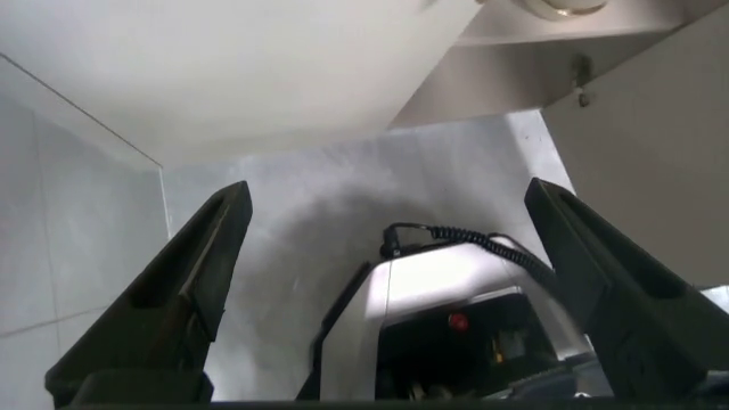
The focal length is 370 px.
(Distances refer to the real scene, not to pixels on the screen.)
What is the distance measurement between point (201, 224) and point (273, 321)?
0.700m

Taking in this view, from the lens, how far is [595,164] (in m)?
0.802

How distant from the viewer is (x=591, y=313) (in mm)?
104

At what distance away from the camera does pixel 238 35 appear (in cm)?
31.0

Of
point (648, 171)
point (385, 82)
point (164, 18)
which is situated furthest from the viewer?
point (648, 171)

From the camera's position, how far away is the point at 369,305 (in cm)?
56.9

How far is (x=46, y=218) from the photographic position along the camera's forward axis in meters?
0.321

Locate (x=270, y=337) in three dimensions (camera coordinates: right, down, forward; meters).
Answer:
(-0.191, 0.266, 0.762)

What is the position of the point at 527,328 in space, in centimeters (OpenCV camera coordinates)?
(28.0, 20.3, 62.5)

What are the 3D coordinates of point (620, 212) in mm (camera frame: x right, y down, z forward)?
(555, 8, 791)

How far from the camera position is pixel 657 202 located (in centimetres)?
70.6

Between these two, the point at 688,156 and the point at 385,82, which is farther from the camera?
the point at 688,156

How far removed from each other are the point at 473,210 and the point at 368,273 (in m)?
0.411

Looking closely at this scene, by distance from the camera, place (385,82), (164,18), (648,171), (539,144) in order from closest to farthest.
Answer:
(164,18), (385,82), (648,171), (539,144)

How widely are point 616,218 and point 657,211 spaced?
9.0 cm

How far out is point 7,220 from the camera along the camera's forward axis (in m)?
0.273

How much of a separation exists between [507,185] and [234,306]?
69.0 cm

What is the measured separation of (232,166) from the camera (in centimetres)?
77.4

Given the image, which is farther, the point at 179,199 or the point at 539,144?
the point at 539,144

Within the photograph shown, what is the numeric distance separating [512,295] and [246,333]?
0.517 metres

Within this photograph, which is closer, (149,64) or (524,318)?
(149,64)

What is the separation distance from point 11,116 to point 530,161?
0.954 metres

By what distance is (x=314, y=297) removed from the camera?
78.8 cm
